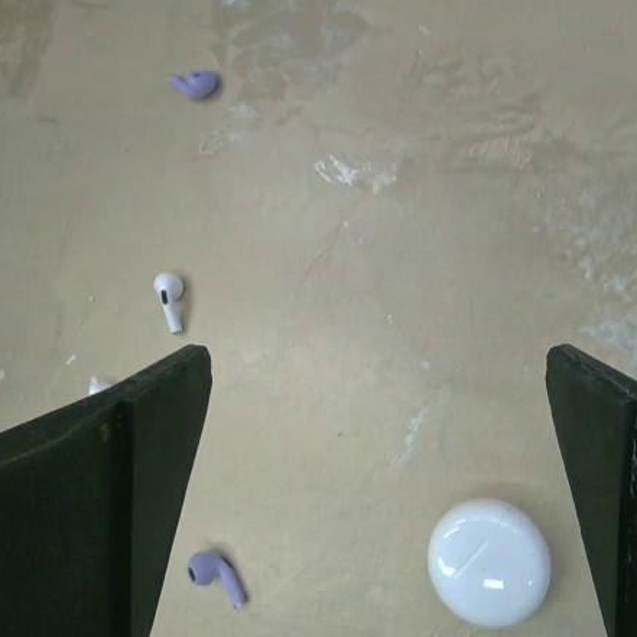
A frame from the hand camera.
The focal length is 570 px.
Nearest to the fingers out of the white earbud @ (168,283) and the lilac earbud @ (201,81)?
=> My pick is the white earbud.
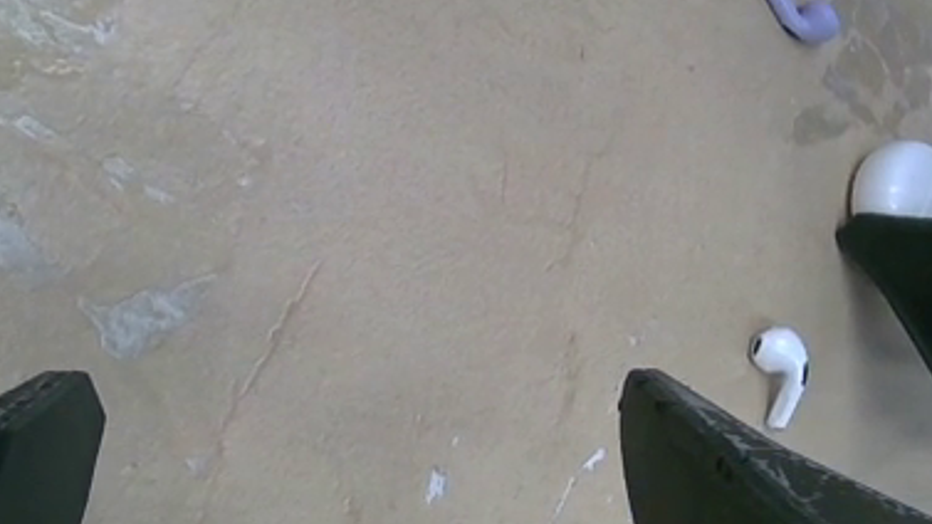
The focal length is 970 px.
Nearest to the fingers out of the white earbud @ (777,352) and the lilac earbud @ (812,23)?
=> My pick is the white earbud.
